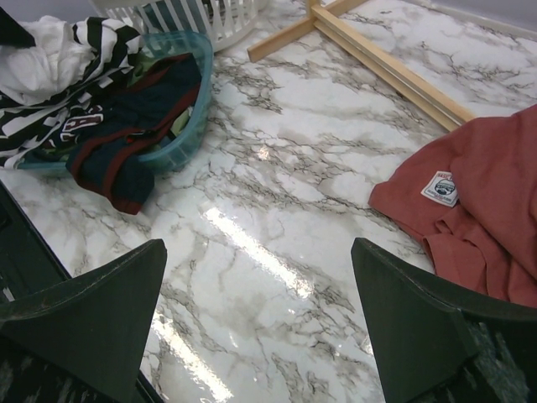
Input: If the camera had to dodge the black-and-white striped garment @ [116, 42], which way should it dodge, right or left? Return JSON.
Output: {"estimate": "right"}
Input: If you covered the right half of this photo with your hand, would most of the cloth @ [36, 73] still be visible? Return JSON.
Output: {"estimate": "yes"}
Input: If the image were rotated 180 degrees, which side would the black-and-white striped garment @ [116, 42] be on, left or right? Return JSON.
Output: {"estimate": "right"}
